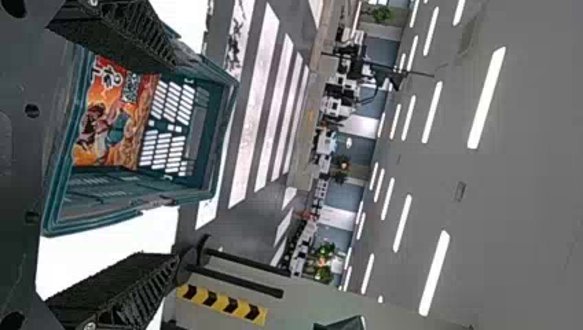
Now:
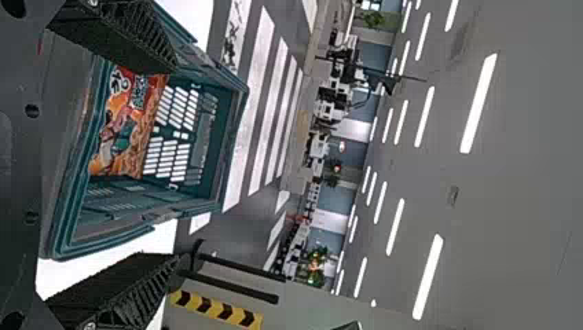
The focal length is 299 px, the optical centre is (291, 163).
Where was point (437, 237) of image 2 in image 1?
[444, 233]
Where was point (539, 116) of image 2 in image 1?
[548, 110]
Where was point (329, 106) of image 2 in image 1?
[336, 102]
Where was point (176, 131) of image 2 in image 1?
[170, 124]
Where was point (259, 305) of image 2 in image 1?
[264, 300]
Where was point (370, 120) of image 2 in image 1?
[378, 116]
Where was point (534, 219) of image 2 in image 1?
[541, 215]
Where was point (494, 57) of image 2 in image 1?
[502, 51]
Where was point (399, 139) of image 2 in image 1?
[406, 135]
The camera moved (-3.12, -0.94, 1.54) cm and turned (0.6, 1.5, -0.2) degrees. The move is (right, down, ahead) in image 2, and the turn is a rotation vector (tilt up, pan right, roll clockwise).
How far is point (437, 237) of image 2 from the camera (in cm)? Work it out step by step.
Same point in image 1: (444, 233)
Lens distortion: small
With the camera's turn undone = (444, 233) rotated by (-0.6, -1.5, 0.2) degrees = (434, 236)
Shift in x = 434 - 437 = -3 px, too small to triangulate
Depth by eye ≈ 405.6 cm
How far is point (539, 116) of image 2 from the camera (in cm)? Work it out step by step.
Same point in image 1: (548, 110)
Lens distortion: small
With the camera's turn undone = (548, 110) rotated by (-0.6, -1.5, 0.2) degrees = (534, 115)
Shift in x = 534 - 539 = -5 px, too small to triangulate
Depth by eye ≈ 258.5 cm
